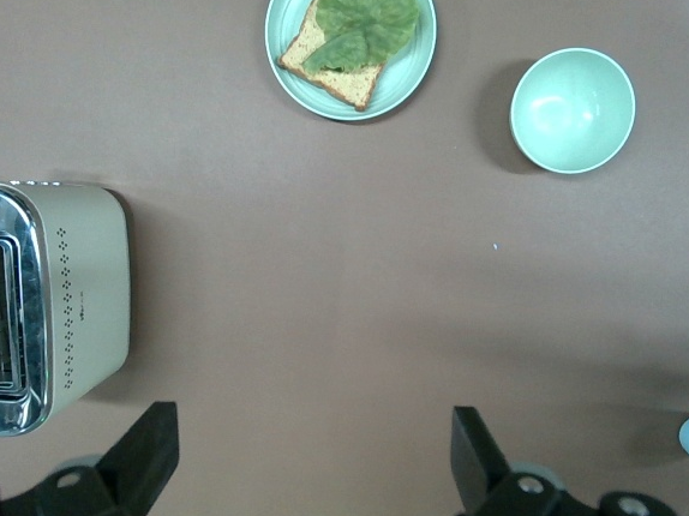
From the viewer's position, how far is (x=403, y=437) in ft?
2.051

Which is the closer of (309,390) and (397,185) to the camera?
(397,185)

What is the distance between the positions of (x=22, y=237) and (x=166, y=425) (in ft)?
1.254

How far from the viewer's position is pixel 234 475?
644 mm

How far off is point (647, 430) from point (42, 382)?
72.2 centimetres

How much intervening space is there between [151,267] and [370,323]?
29.5 cm

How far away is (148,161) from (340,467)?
18.86 inches

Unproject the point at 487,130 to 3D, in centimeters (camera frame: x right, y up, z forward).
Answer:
(17.6, 15.7, 56.7)

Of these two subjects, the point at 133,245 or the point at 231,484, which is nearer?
the point at 133,245

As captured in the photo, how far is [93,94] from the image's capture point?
581mm

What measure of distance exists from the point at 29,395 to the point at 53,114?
0.348 meters

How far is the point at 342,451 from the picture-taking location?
0.632 metres

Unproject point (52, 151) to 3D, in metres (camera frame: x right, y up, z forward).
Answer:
(-0.375, 0.137, 0.592)

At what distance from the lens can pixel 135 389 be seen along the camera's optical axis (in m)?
0.633

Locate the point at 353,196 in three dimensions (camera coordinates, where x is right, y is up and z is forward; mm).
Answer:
(11, 78, 585)

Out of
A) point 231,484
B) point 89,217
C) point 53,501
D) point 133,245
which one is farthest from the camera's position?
point 231,484

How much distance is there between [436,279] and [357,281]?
101 millimetres

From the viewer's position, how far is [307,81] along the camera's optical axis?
0.561 m

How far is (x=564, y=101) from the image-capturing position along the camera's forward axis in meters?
0.546

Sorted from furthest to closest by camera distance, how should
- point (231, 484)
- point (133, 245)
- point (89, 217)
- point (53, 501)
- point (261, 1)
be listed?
point (231, 484) > point (133, 245) > point (261, 1) > point (89, 217) > point (53, 501)

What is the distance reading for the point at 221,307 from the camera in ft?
2.008

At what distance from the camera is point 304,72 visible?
1.790 ft

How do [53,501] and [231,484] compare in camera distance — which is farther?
[231,484]
